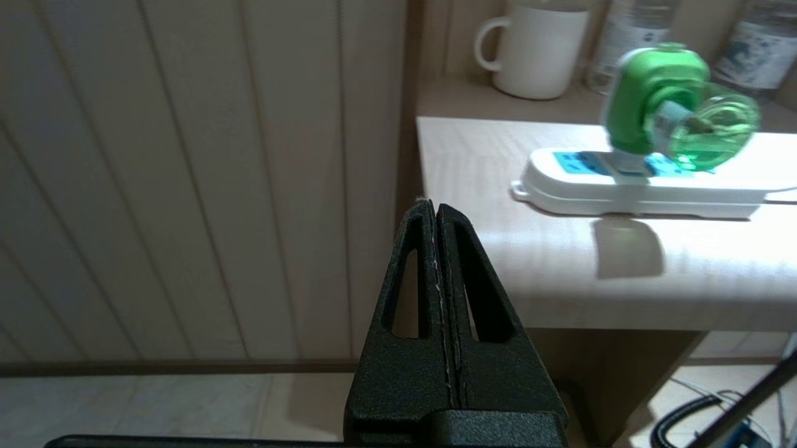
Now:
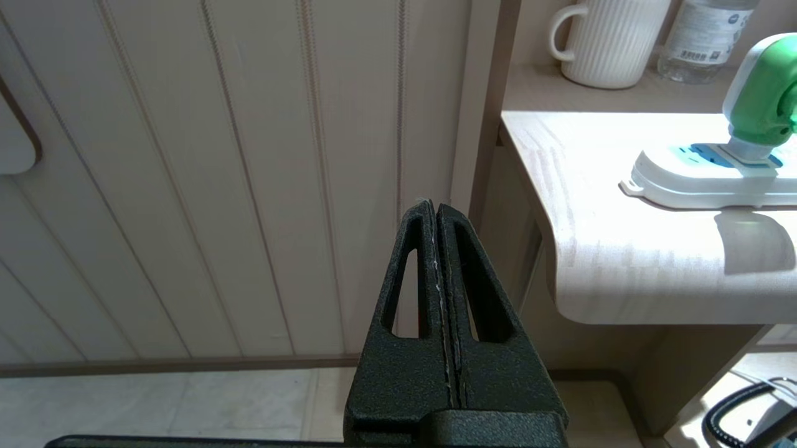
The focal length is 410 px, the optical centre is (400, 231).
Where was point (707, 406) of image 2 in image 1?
[656, 417]
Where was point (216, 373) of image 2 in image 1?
[168, 376]
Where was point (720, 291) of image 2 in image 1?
[594, 295]
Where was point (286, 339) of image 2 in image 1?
[239, 343]
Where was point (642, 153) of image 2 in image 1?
[529, 159]
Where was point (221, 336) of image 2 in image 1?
[172, 338]
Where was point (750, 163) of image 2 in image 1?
[626, 171]
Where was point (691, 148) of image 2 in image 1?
[576, 155]
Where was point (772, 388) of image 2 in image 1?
[719, 400]
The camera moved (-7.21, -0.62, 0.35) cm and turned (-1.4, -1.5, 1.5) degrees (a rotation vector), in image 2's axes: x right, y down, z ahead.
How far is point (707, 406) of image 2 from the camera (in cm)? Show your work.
In image 1: (656, 417)
Lens distortion: small
With the camera's turn undone = (656, 417) rotated by (1.4, 1.5, -1.5) degrees = (673, 401)
Shift in x = 673 − 707 = -34 px
Pixels from centre = 673 − 400 = 273 px
Depth = (focal length × move right − pixels from centre × move ahead) / shift = (410 × (-7.21) − 273 × 0.35) / (-34) = (-2956.1 − 95.55) / (-34) = -3051.65 / (-34) = 89.8 cm
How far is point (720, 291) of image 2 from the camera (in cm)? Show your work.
In image 1: (594, 295)
Lens distortion: small
With the camera's turn undone = (594, 295) rotated by (1.4, 1.5, -1.5) degrees = (608, 280)
Shift in x = 608 − 720 = -112 px
Pixels from centre = 608 − 400 = 208 px
Depth = (focal length × move right − pixels from centre × move ahead) / shift = (410 × (-7.21) − 208 × 0.35) / (-112) = (-2956.1 − 72.8) / (-112) = -3028.9 / (-112) = 27.0 cm
